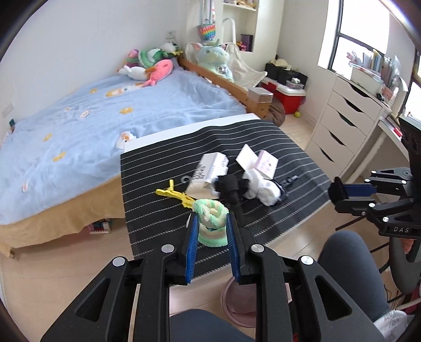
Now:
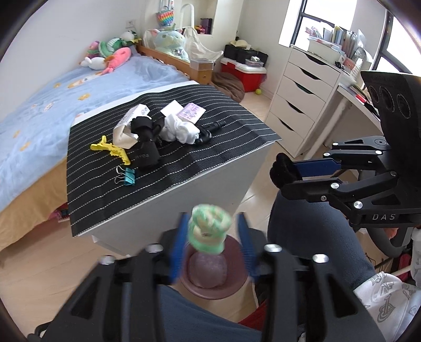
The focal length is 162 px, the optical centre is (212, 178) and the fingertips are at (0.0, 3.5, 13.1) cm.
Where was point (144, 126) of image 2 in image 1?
[234, 189]
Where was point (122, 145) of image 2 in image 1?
[193, 194]
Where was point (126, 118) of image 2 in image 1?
[206, 172]
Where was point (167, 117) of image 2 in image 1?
[248, 173]
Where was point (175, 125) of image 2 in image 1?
[259, 185]
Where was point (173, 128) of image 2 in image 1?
[256, 187]
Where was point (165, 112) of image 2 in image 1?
[242, 163]
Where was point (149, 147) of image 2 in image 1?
[237, 212]
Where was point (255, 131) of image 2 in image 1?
[320, 186]
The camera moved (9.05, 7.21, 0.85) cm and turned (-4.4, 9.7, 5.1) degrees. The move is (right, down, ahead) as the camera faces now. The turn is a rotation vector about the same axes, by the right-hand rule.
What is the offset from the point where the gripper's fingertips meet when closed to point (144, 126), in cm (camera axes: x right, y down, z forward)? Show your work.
In image 1: (234, 189)
Lens distortion: too large to triangulate
Depth by eye ~ 21.0 cm
Right of the camera ~ -9.8 cm
Down from the camera ~ -7.5 cm
From the fingertips = (right, down, depth) - fingertips = (-9.8, -7.5, 21.0) - (0.0, 3.5, 13.1) = (-9.8, -11.0, 7.9) cm
Between the fingers? no
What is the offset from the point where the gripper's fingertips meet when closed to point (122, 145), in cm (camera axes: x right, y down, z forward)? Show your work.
In image 1: (193, 194)
Lens distortion: too large to triangulate
Depth by eye ~ 24.7 cm
Right of the camera ~ -15.7 cm
Down from the camera ~ -5.8 cm
From the fingertips = (right, down, depth) - fingertips = (-15.7, -5.8, 24.7) - (0.0, 3.5, 13.1) = (-15.7, -9.3, 11.6) cm
Between the fingers? no
